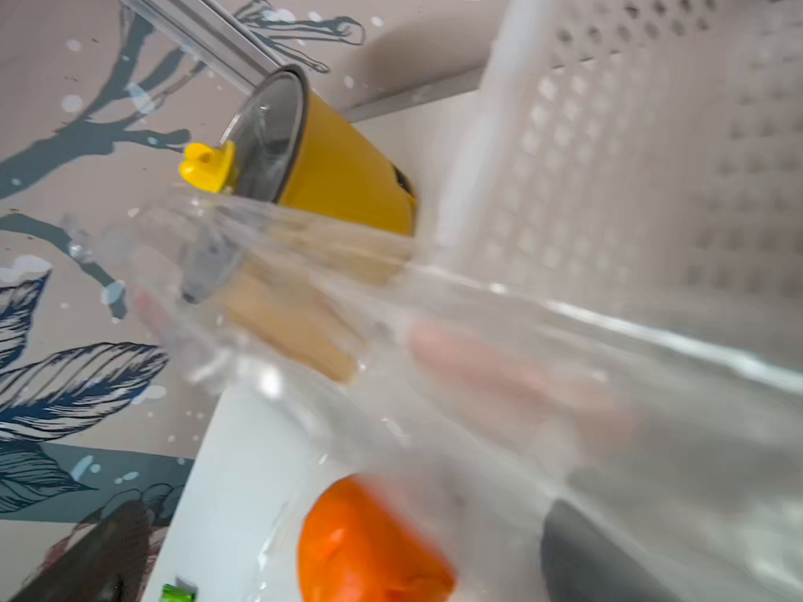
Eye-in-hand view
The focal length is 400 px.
Hit the white basket at pixel (723, 205) from its right side, as seen in the image: would it move toward the picture's middle?
Yes
Suppose two copies of the white basket at pixel (723, 205) slid sideways at the same speed in opposite directions. Which way, left or right, is the one that exits the photo first going?
Right
